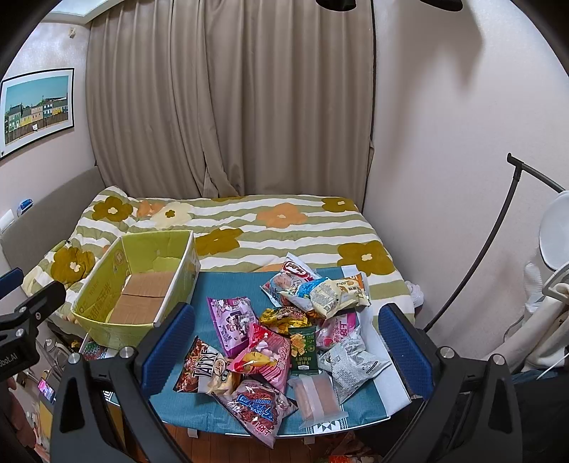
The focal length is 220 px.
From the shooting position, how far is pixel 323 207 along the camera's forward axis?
1.350m

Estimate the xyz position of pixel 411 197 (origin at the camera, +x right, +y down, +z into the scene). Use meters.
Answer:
(0.648, -0.234, 0.958)

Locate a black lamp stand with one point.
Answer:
[488, 242]

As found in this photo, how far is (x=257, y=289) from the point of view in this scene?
1.754 feet

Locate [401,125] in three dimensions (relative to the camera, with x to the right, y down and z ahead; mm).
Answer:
(634, -639, 934)

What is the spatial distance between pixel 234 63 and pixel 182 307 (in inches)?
56.58

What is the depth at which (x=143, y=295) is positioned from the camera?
47.2 centimetres

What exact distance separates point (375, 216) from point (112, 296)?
1482 millimetres

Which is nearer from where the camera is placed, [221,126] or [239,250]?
[239,250]

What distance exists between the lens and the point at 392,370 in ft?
0.903

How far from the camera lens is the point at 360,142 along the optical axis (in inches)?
52.37

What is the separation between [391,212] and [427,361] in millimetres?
1279

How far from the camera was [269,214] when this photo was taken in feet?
4.094

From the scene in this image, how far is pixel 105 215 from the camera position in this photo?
1.026 meters

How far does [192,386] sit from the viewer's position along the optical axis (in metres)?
0.280

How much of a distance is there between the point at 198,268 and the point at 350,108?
136.0cm

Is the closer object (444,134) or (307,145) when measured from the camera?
(444,134)

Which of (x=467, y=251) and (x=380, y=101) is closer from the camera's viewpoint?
(x=467, y=251)
